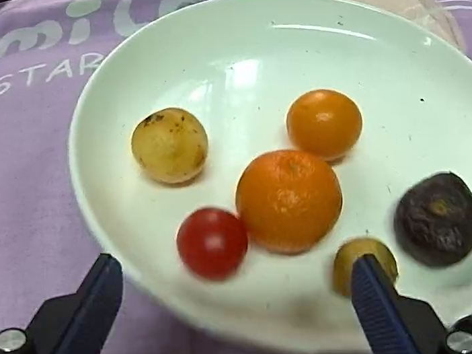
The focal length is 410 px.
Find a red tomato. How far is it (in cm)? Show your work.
Position in the image: (210, 239)
Edge pixels: (196, 274), (227, 211)
Span in pixels = √((227 − 196)² + (274 − 211)²) = 70 px
Physical span ≈ 2.8 cm
Depth = focal length × physical span ÷ span in pixels = 410 × 2.8 ÷ 70 = 16.4 cm
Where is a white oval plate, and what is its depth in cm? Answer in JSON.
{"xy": [232, 60], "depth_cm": 27.1}
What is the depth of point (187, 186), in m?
0.21
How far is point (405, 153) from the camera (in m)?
0.23
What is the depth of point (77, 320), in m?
0.08
